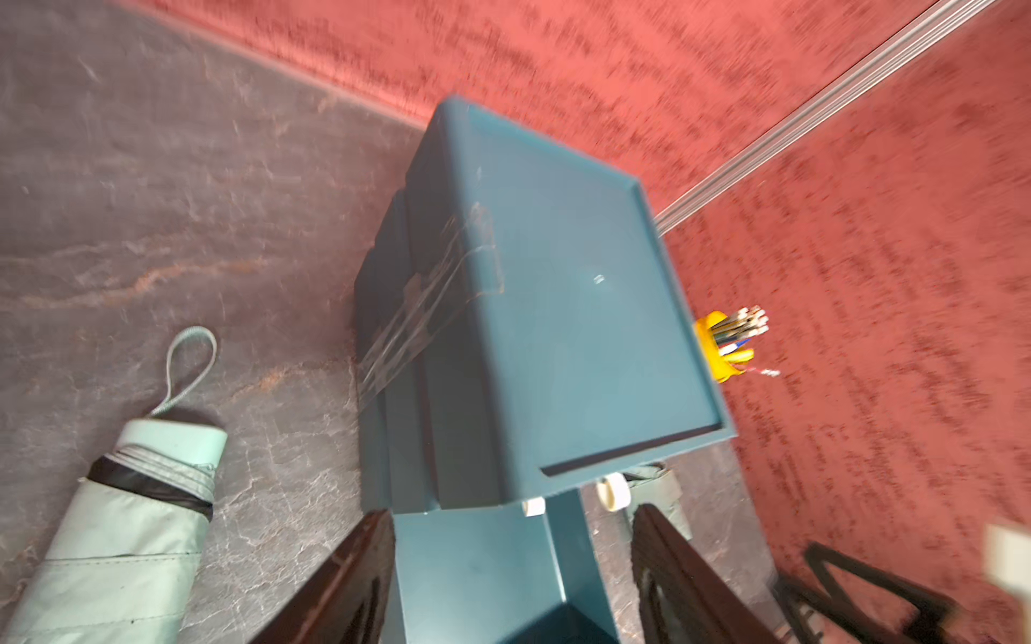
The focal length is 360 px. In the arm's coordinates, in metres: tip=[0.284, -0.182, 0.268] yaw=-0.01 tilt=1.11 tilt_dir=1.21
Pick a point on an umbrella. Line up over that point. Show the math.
Umbrella: at (113, 580)
Going straight down, the gripper lands at: (323, 539)
Offset right in the image ≈ -0.107 m
Offset up in the image ≈ -0.019 m
Image right, in the arm's axes = (cos(yaw), sin(yaw)) = (cos(-0.01), sin(-0.01)) = (1.000, -0.010)
Image up, in the arm's axes = (-sin(yaw), cos(yaw)) = (0.010, 1.000)
Move = offset right * image right + offset up * image up = -0.107 * (1.000, -0.010) + (-0.019) * (0.010, 1.000) = (-0.107, -0.018) m
Target = tip + move = (0.284, -0.182) + (-0.107, -0.018) = (0.177, -0.200) m
Length of the move = sqrt((-0.107)^2 + (-0.018)^2) = 0.109 m
Lined up already (within 0.02 m)? 0.109 >= 0.02, so no
